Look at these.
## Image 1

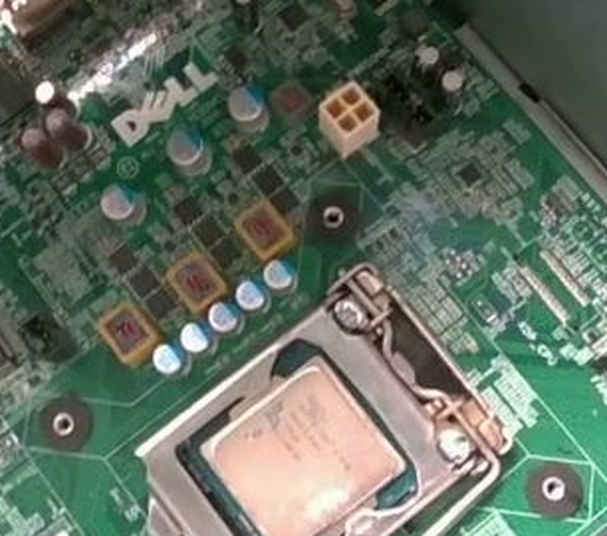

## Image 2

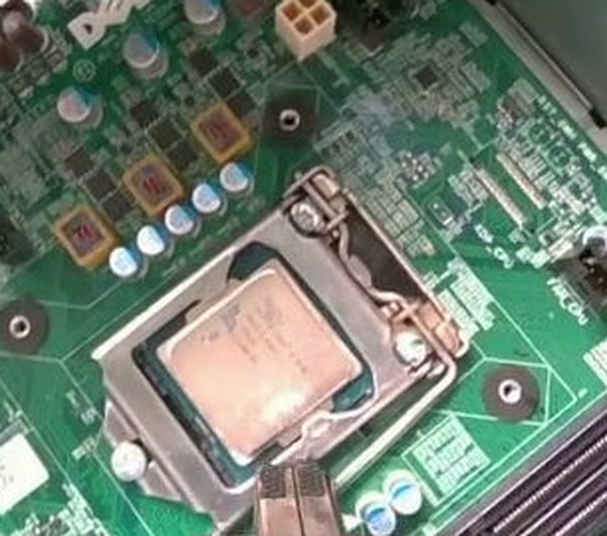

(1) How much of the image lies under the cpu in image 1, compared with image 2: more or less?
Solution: Less.
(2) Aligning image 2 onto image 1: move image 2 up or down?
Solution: Down.
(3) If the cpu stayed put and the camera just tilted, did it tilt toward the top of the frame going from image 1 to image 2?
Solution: No.
